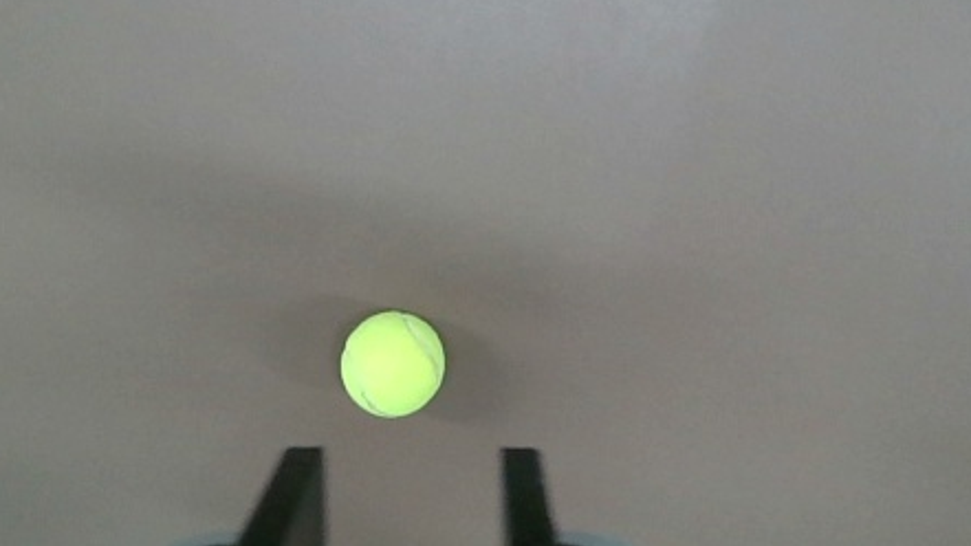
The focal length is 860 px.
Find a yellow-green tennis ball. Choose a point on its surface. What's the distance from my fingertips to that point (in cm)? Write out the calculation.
Where the fingertips would meet: pixel (409, 495), depth ≈ 16.4 cm
Yellow-green tennis ball: pixel (395, 359), depth ≈ 51.6 cm
Ahead = object depth - fingertip depth = 51.6 - 16.4 = 35.2 cm
Right of the fingertips ≈ -3.0 cm
Down from the fingertips ≈ 5.1 cm
Straight-line distance = √(ahead² + right² + down²) = √(35.2² + (-3.0)² + 5.1²) = 35.7 cm
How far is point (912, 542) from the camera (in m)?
0.593
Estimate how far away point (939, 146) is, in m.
0.542
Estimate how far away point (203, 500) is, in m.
0.575
